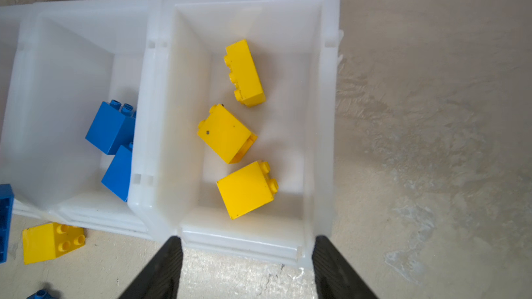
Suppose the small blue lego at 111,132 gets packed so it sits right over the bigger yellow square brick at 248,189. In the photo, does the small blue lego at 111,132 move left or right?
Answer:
right
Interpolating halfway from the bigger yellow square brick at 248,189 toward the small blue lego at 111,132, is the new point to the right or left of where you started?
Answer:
left
